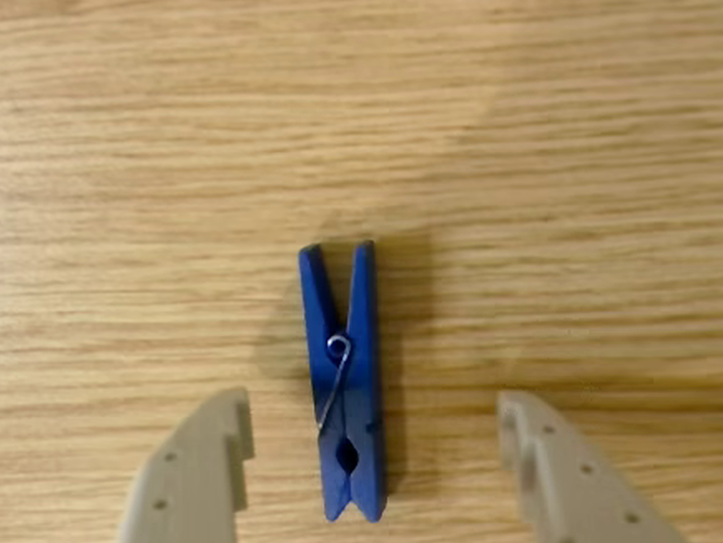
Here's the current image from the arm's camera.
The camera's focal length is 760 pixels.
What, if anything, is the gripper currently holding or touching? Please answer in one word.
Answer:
Nothing
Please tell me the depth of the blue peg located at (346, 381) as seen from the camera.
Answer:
136 mm
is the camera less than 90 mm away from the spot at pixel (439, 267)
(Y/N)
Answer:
N
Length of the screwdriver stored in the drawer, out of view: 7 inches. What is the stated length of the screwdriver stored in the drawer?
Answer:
The screwdriver is stated to be 7 inches long.
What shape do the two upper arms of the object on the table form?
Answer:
A narrow V shape
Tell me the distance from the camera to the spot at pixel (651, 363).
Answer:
128 mm
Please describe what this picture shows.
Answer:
A blue clothespin with a metal spring lies on a wood-grain surface, with the two fingers of a gripper visible at the lower edge.
